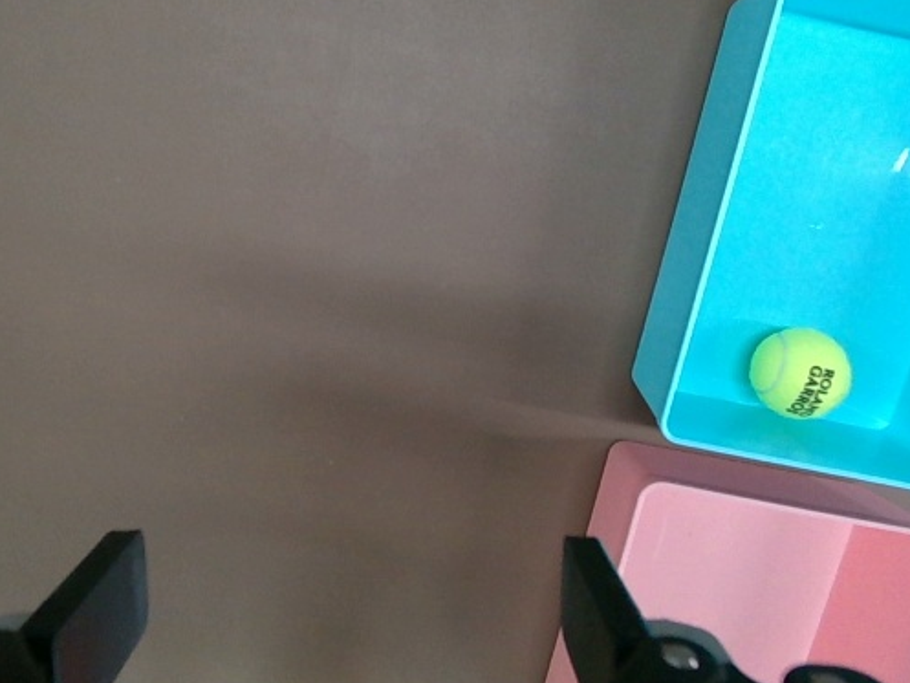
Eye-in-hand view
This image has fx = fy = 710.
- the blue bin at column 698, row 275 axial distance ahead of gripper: 30 cm.
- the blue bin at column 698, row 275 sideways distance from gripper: Right: 20 cm.
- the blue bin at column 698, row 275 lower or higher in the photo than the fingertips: Higher.
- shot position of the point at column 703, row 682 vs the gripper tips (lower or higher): Lower.
